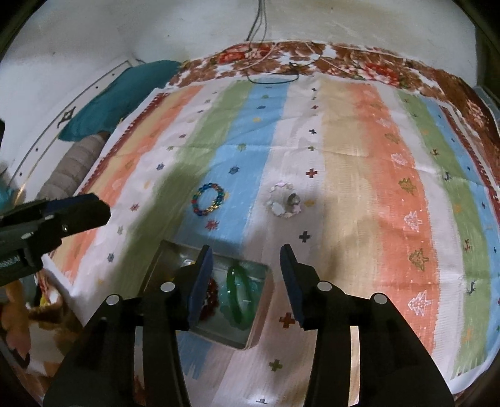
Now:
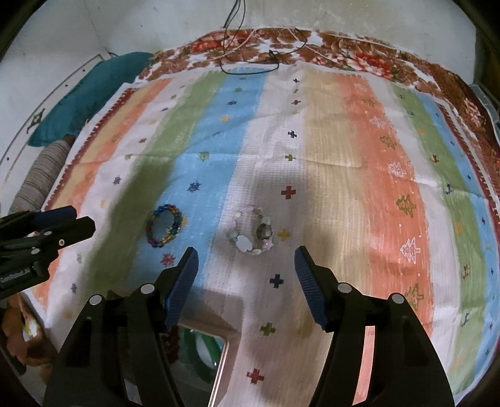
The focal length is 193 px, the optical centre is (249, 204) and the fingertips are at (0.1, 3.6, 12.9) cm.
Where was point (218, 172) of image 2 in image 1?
[254, 158]
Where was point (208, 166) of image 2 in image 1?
[245, 154]
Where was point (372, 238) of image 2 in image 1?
[380, 209]
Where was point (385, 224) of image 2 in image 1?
[389, 198]
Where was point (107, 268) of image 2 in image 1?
[152, 235]
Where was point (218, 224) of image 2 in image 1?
[256, 196]
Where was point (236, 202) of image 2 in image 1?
[270, 180]
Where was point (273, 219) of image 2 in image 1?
[300, 192]
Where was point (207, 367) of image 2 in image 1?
[244, 314]
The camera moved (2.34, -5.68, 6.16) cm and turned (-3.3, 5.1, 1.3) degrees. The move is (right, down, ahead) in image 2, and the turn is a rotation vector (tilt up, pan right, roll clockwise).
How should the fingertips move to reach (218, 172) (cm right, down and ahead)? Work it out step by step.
In image 1: (254, 158)
Lens distortion: small
With the camera's turn undone = (254, 158) rotated by (3.3, -5.1, -1.3) degrees = (236, 146)
Disparity in y = 146 − 172 = -26 px
Pixels from centre = 146 − 204 = -58 px
Depth = (focal length × move down − pixels from centre × move ahead) ÷ disparity = (193 × (-5.68) − (-58) × 6.16) ÷ (-26) = (-1096.24 − (-357.28)) ÷ (-26) = -738.96 ÷ (-26) = 28.4 cm
Right of the camera ≈ -4.6 cm
Down from the camera ≈ -4.9 cm
From the fingertips = (right, down, depth) − fingertips = (-4.6, -4.9, 28.4) − (0.1, 3.6, 12.9) = (-4.7, -8.5, 15.5) cm
Between the fingers? no
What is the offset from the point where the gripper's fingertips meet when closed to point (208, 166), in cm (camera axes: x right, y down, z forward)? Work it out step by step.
In image 1: (245, 154)
Lens distortion: small
With the camera's turn undone = (245, 154) rotated by (3.3, -5.1, -1.3) degrees = (226, 142)
Disparity in y = 142 − 166 = -24 px
Pixels from centre = 142 − 204 = -62 px
Depth = (focal length × move down − pixels from centre × move ahead) ÷ disparity = (193 × (-5.68) − (-62) × 6.16) ÷ (-24) = (-1096.24 − (-381.92)) ÷ (-24) = -714.32 ÷ (-24) = 29.8 cm
Right of the camera ≈ -6.6 cm
Down from the camera ≈ -6.1 cm
From the fingertips = (right, down, depth) − fingertips = (-6.6, -6.1, 29.8) − (0.1, 3.6, 12.9) = (-6.7, -9.7, 16.9) cm
Between the fingers? no
